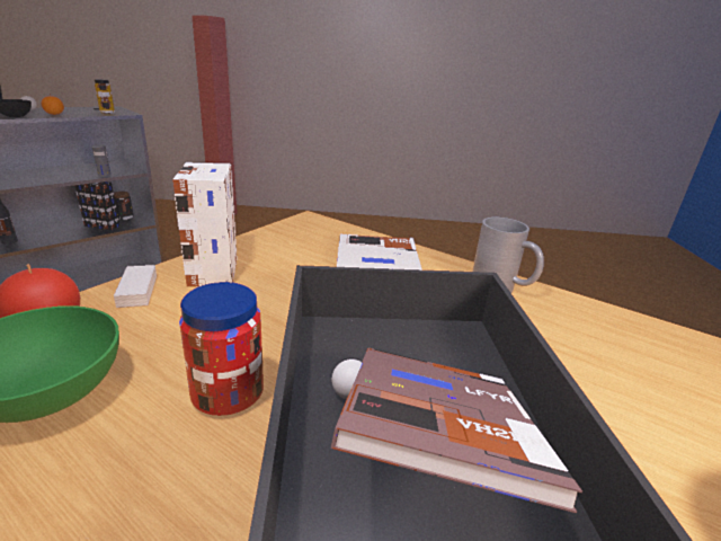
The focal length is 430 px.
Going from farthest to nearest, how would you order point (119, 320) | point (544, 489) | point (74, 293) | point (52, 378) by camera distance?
1. point (119, 320)
2. point (74, 293)
3. point (52, 378)
4. point (544, 489)

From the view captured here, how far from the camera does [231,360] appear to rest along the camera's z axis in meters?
0.381

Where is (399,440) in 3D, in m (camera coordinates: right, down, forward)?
(0.023, 0.099, 0.253)

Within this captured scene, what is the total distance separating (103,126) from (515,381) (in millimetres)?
2335

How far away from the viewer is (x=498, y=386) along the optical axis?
41.5 cm

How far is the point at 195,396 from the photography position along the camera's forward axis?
0.403 metres

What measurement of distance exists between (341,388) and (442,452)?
0.184 metres

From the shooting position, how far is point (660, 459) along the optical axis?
40.3 cm

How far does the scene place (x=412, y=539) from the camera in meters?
0.317

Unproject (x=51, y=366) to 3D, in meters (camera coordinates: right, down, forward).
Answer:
(-0.323, 0.101, 0.450)

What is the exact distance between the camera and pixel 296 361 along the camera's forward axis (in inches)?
19.23

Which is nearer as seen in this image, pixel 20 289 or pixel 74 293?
pixel 20 289

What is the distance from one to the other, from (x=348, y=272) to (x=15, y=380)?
365mm

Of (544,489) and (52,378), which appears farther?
(52,378)

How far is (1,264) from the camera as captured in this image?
2.043 meters

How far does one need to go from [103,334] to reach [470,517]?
0.401 meters

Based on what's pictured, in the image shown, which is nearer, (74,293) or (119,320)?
(74,293)

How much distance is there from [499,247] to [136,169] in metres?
2.006

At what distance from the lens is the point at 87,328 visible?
1.529 ft

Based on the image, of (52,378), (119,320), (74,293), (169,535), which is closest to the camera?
(169,535)

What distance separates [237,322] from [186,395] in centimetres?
12.3

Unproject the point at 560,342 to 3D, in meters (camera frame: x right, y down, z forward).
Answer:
(0.262, 0.094, 0.564)

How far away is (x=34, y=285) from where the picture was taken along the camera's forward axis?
47.0 cm
